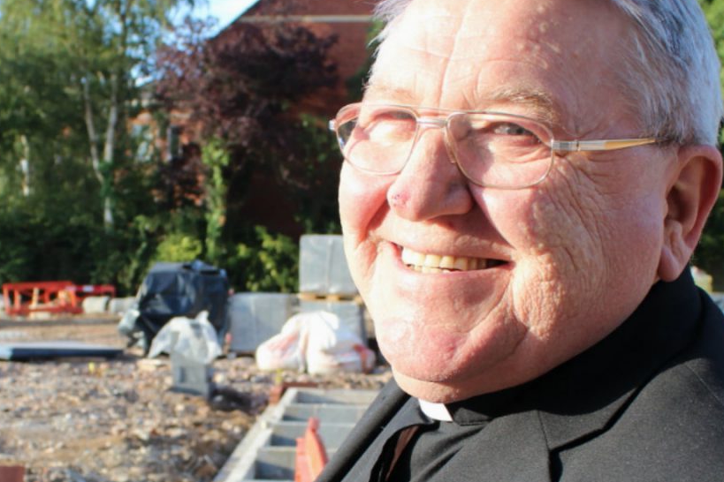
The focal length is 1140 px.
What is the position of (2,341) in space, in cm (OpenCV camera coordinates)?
(-615, 170, 1885)

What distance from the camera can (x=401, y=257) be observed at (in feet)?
4.92

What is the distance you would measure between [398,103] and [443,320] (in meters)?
0.30

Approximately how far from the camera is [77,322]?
81.5 feet

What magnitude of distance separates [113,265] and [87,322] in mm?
8534

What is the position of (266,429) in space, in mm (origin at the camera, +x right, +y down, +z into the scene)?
(-892, 1761, 10476)

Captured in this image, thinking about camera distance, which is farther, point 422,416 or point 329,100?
point 329,100

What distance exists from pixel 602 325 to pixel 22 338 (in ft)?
64.7

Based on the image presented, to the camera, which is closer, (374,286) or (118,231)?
(374,286)

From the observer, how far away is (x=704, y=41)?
4.76 feet

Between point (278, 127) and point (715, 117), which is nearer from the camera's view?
point (715, 117)

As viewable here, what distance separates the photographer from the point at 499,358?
1.35m

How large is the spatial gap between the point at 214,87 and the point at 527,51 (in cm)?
3158

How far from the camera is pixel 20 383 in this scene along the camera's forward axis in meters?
13.9

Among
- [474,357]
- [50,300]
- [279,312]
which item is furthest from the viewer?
[50,300]

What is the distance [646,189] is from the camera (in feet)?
4.51

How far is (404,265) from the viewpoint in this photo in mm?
1483

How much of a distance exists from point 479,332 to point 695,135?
0.35 m

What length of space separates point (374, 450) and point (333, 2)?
36.1 metres

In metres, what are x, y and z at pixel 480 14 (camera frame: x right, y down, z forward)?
(0.14, -0.27, 1.42)

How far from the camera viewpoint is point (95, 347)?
690 inches

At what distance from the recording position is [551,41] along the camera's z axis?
1377 millimetres

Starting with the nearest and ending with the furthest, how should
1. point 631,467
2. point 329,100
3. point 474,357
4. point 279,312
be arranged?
point 631,467 → point 474,357 → point 279,312 → point 329,100
